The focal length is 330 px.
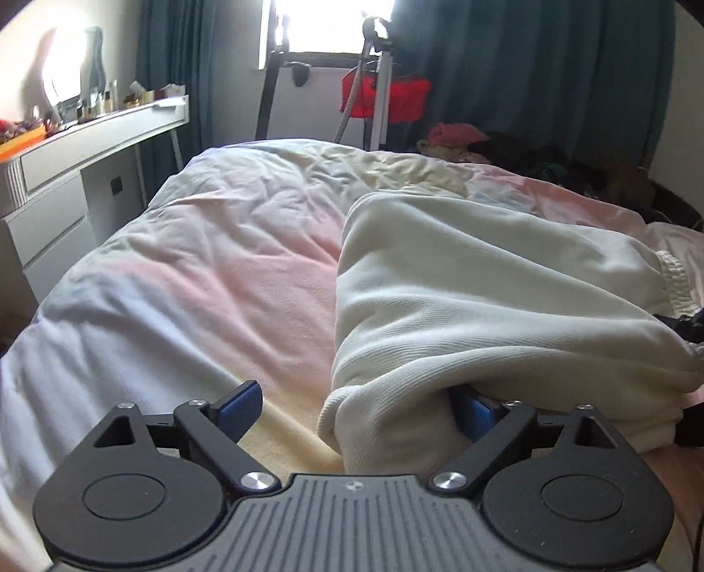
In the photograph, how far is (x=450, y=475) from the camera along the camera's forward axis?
64 mm

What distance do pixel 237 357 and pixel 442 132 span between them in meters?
1.379

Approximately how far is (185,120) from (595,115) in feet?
7.149

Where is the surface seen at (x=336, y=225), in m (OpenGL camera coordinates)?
(-0.026, 0.094, -0.407)

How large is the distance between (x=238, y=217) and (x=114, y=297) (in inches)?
7.04

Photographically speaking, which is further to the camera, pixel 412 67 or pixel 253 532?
pixel 412 67

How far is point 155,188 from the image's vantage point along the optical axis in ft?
5.335

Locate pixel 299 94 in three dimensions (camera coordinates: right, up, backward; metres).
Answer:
(-0.300, 1.076, -1.464)

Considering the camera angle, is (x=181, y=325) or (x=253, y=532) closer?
(x=253, y=532)

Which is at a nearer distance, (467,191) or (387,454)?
(387,454)

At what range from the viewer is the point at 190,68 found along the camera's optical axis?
128.0 cm

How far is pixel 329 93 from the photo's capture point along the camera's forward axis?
1.462 m

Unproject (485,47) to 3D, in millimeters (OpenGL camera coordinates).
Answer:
(593, 1159, -1092)

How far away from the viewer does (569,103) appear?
120.0cm

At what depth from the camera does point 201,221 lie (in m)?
0.367

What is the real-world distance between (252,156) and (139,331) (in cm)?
40.8

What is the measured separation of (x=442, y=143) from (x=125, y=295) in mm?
1363

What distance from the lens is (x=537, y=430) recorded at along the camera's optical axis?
8.5 centimetres

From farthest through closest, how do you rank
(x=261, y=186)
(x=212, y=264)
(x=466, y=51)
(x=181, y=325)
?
1. (x=466, y=51)
2. (x=261, y=186)
3. (x=212, y=264)
4. (x=181, y=325)

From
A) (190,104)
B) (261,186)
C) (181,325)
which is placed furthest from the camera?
(190,104)

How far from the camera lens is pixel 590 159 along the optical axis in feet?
4.461

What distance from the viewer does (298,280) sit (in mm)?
299

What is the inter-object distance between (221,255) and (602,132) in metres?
1.955
